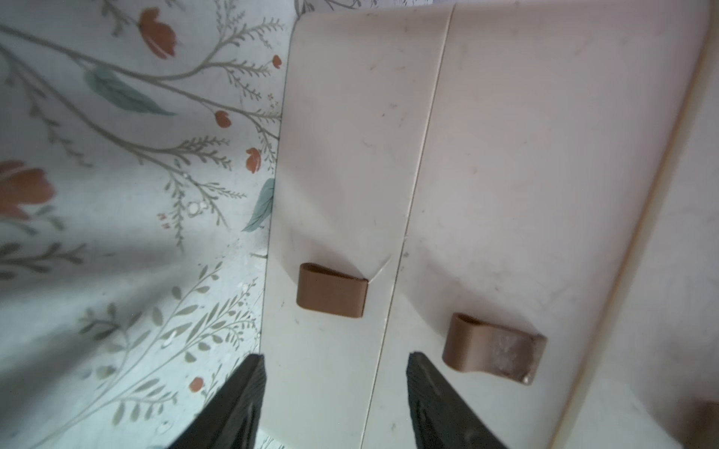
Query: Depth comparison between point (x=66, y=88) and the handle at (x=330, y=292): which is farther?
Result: Looks like the handle at (x=330, y=292).
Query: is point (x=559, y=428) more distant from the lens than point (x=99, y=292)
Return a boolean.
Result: True
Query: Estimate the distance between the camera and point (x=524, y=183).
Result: The camera is 93mm from point (x=524, y=183).
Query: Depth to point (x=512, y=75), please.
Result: Depth: 91mm.
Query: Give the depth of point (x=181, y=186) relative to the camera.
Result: 94mm from the camera.
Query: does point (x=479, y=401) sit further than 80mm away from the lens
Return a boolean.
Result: True
